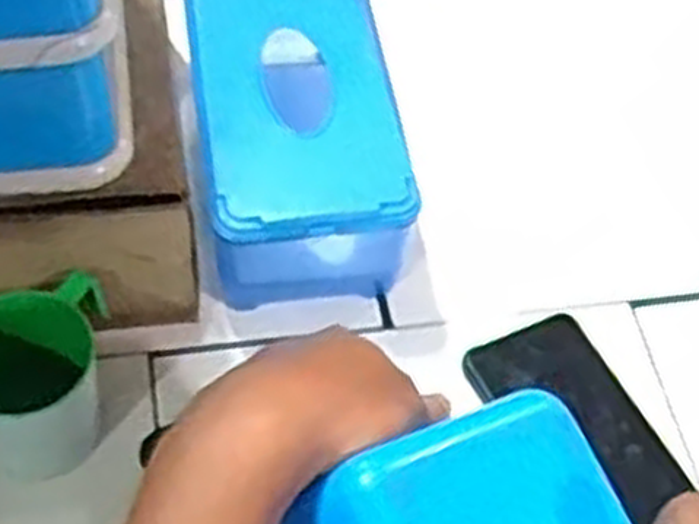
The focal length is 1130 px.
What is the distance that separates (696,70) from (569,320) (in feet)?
1.01

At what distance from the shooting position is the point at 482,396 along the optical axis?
0.67m

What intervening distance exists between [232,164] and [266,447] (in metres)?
0.33

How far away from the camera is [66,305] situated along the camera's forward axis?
0.59 meters

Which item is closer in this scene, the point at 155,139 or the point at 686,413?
the point at 155,139

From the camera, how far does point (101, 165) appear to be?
579 millimetres

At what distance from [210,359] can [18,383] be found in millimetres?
132

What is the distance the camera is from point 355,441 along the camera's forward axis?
0.37m

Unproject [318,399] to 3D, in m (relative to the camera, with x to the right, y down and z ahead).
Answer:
(-0.010, 0.044, 0.364)

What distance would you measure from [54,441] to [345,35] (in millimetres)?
304

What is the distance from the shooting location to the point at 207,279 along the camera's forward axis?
0.68 metres

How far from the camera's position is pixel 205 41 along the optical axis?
0.69 metres

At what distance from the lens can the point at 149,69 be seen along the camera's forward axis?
62.0 cm

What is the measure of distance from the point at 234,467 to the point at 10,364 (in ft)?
0.95

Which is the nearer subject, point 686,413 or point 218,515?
point 218,515

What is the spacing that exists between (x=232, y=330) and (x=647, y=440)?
25.2 centimetres

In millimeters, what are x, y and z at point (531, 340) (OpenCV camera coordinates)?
(110, 47, 686)

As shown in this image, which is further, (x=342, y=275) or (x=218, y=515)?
(x=342, y=275)

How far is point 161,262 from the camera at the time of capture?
61.7cm

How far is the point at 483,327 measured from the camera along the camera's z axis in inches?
27.44

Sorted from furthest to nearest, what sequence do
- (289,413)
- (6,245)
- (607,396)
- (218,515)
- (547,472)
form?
1. (607,396)
2. (6,245)
3. (547,472)
4. (289,413)
5. (218,515)

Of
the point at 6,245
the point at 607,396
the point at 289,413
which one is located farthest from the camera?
the point at 607,396

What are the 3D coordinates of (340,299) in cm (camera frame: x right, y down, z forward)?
(-0.5, 2.3, 70.2)
